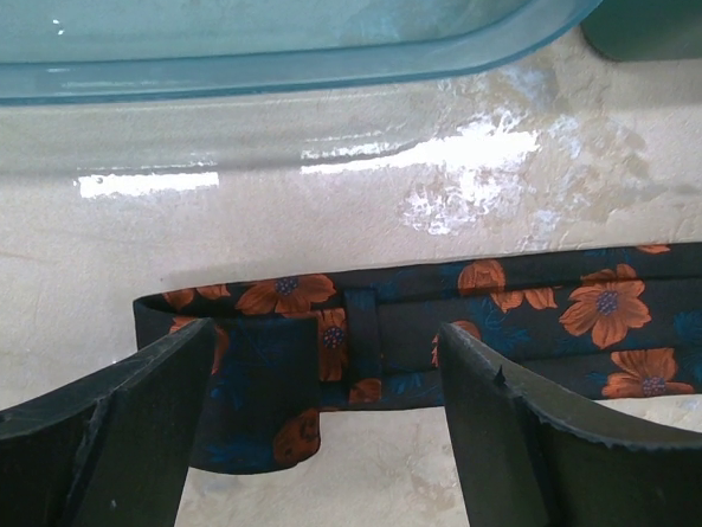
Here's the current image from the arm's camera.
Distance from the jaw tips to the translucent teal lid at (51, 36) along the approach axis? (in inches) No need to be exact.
The approach-axis offset between the TCP and the translucent teal lid at (51, 36) is 5 in.
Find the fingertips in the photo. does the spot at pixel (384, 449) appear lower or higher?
In the photo, the spot at pixel (384, 449) appears lower than the fingertips.
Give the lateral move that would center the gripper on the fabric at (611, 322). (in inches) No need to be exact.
In the left-right direction, the fabric at (611, 322) is displaced from the claw by 5 in right.
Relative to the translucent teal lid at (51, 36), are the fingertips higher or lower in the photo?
In the photo, the fingertips appear lower than the translucent teal lid at (51, 36).
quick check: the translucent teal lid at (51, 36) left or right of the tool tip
To grasp the translucent teal lid at (51, 36), the jaws have to slide left.
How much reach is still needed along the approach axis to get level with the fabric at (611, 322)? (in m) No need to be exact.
Ignoring sideways offset, the fabric at (611, 322) is ahead of the fingertips along the gripper's axis by 0.04 m.
